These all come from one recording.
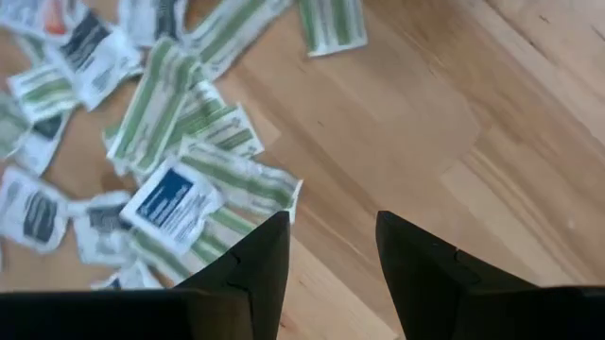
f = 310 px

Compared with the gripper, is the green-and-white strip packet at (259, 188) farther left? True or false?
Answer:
true
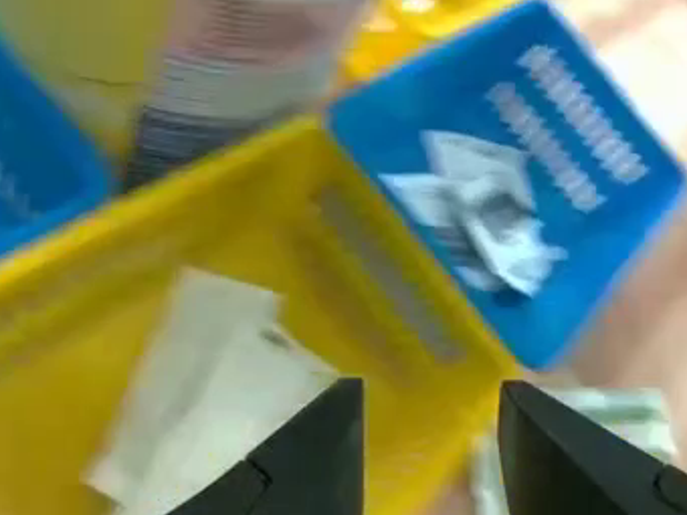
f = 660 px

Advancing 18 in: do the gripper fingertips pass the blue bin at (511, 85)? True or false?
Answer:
true
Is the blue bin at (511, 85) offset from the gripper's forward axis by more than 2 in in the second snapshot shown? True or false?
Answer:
true
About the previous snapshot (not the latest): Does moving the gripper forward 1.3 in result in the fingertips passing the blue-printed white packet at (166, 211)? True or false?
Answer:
false
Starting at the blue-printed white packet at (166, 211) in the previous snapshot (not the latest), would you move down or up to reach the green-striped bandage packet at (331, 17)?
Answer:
up
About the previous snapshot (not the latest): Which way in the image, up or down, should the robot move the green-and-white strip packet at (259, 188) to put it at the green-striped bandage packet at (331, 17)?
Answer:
up
